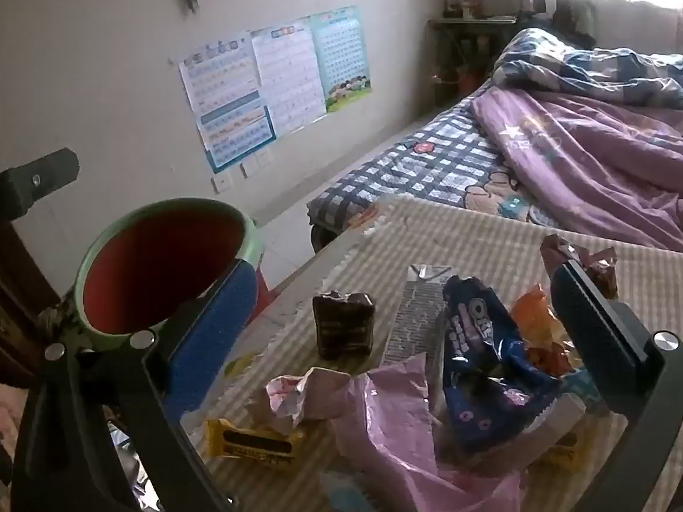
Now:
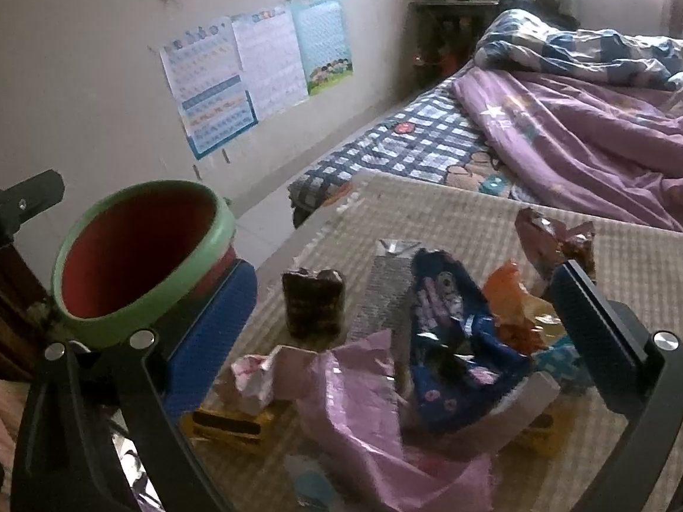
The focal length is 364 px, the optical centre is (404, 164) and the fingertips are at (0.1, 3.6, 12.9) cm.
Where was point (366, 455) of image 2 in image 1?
[404, 472]
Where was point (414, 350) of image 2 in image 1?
[448, 373]
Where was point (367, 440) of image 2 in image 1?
[404, 459]
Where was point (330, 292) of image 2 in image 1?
[360, 315]
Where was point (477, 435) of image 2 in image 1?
[507, 452]
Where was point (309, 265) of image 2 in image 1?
[338, 287]
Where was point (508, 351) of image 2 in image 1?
[539, 374]
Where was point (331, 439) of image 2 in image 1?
[369, 457]
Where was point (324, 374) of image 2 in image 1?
[362, 396]
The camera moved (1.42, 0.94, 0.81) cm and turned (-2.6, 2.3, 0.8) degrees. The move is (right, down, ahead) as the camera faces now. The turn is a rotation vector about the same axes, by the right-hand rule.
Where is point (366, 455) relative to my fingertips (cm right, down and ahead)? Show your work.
Match in image 1: (404, 472)
Lens distortion: too large to triangulate
Depth ≈ 12.5 cm
Right of the camera ≈ -1.7 cm
Down from the camera ≈ 13.2 cm
From the fingertips = (right, down, depth) - fingertips = (-1.7, 13.2, 12.5) - (0.1, 3.6, 12.9) = (-1.8, 9.6, -0.4) cm
Is that point where the fingertips would close? no
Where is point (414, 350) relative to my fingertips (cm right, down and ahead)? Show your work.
Match in image 1: (448, 373)
Lens distortion: too large to triangulate
Depth ≈ 18.8 cm
Right of the camera ≈ 0.6 cm
Down from the camera ≈ 10.6 cm
From the fingertips = (right, down, depth) - fingertips = (0.6, 10.6, 18.8) - (0.1, 3.6, 12.9) = (0.5, 7.0, 5.9) cm
Is that point where the fingertips would close? no
